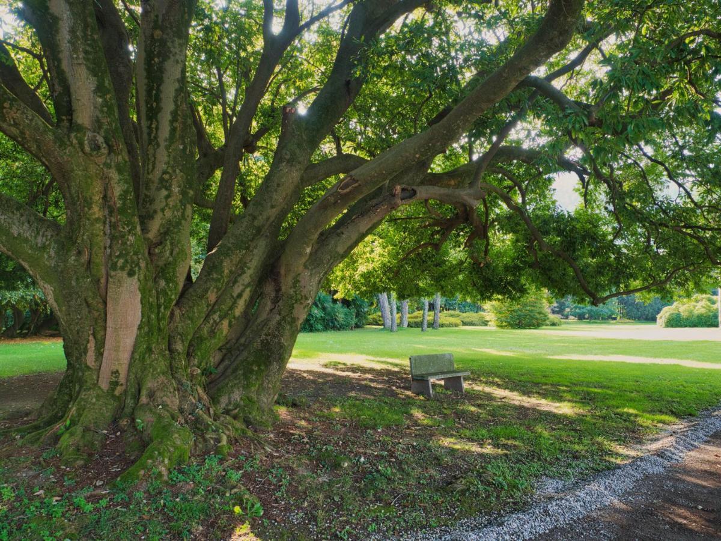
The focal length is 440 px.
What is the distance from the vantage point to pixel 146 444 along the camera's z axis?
4.38 meters

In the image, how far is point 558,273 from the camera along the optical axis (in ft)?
38.3

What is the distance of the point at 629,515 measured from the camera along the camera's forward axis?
3.90 m

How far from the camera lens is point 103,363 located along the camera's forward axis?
480 centimetres

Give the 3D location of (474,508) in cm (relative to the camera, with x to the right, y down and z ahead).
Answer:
(102, 212, 393)

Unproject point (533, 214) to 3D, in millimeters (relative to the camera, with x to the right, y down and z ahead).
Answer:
(4596, -1474, 11664)

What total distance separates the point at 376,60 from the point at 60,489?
21.0 ft

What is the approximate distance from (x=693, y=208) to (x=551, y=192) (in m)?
3.57

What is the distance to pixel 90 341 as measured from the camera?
483 cm

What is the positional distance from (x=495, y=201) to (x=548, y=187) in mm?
1456

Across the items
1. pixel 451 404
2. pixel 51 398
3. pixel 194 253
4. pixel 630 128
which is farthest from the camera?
pixel 194 253

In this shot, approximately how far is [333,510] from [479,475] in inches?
66.9

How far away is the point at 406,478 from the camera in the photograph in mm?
4461

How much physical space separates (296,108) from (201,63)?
3.16 meters

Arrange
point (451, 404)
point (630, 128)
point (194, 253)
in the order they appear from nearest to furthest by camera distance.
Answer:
point (630, 128) < point (451, 404) < point (194, 253)

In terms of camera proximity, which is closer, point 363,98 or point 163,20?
point 163,20

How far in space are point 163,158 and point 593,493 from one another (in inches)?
237

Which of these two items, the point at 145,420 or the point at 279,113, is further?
the point at 279,113

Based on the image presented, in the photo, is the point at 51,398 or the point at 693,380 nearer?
the point at 51,398

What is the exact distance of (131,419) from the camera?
4676 mm

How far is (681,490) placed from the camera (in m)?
4.51

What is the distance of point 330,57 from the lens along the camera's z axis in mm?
10086

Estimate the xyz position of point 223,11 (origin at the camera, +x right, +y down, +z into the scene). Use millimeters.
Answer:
(-2685, -5092, 8641)
